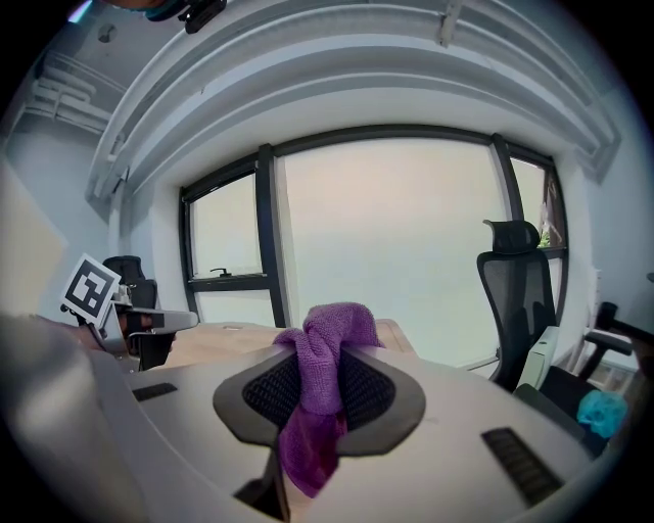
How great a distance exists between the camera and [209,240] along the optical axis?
105.7cm

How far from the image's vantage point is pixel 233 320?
1.054 m

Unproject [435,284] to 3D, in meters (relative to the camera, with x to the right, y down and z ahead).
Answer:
(0.650, 0.106, 0.801)

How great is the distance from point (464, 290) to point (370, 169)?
944 millimetres

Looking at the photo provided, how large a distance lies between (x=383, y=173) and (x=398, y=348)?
0.900 meters

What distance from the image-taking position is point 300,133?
760 millimetres

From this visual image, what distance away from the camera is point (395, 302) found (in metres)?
0.860

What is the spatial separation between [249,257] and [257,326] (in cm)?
56.2

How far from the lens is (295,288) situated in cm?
97.8

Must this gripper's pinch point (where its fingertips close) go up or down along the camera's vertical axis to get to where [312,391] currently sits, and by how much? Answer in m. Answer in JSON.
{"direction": "down", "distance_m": 0.028}

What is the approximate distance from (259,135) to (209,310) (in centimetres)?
134.9

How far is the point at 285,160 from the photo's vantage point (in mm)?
904

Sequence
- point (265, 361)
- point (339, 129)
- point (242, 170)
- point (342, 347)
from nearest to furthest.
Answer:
point (265, 361)
point (342, 347)
point (339, 129)
point (242, 170)

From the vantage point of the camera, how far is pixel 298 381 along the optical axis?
0.088 metres

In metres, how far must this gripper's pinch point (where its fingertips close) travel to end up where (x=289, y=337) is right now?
0.023

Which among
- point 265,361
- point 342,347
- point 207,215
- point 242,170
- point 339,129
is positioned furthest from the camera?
point 207,215

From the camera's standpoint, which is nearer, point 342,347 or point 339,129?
point 342,347

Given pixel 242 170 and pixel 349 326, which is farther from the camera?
pixel 242 170

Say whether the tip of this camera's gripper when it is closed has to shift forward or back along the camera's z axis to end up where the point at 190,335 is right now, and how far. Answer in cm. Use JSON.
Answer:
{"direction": "forward", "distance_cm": 40.0}

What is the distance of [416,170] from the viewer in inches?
29.67

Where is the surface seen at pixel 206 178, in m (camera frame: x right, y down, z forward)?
(-0.967, -0.718, 0.960)

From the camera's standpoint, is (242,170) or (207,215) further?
(207,215)

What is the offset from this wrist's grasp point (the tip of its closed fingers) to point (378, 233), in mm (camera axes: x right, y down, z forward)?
(305, -243, 736)

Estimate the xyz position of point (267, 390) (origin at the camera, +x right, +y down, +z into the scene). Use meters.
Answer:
(-0.029, 0.061, 0.061)

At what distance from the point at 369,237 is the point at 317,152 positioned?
0.644m

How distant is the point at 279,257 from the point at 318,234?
27.4 centimetres

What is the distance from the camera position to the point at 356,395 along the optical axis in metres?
0.075
